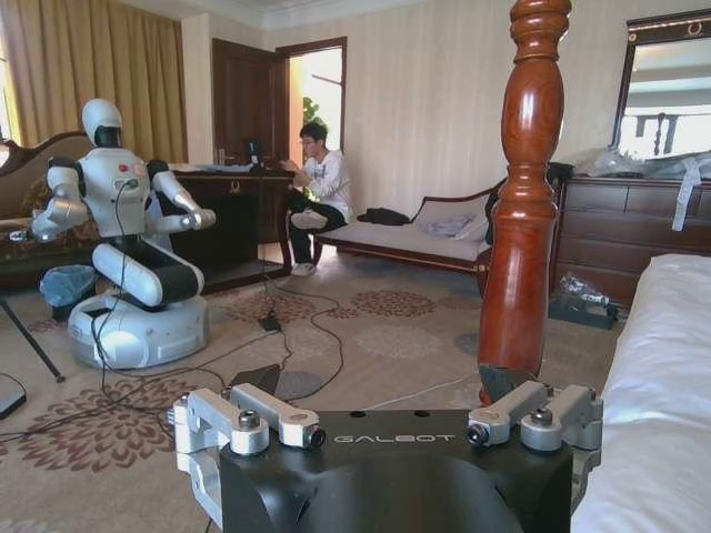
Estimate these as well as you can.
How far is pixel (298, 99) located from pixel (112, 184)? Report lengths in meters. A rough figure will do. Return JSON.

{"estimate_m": 3.4}

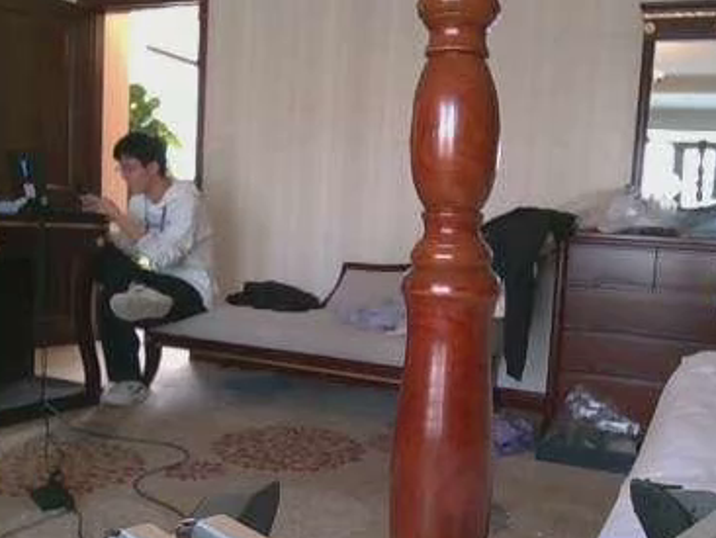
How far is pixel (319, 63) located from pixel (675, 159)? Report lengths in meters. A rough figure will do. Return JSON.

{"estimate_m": 1.9}

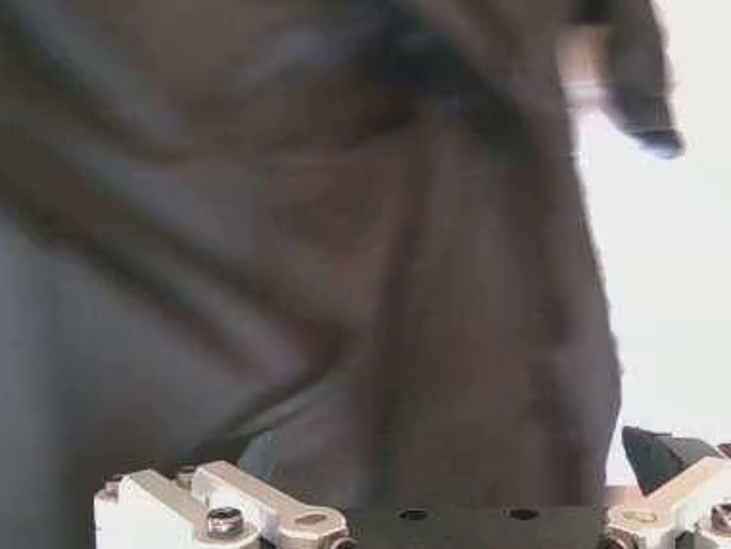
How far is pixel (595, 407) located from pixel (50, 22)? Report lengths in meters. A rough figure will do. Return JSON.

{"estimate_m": 0.3}

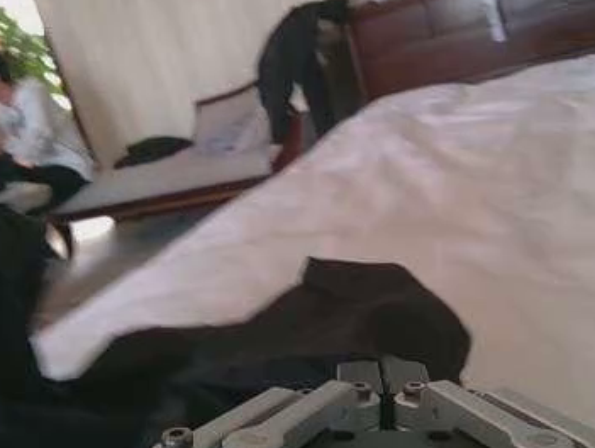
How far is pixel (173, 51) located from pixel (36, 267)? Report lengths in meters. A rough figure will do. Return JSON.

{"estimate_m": 3.9}

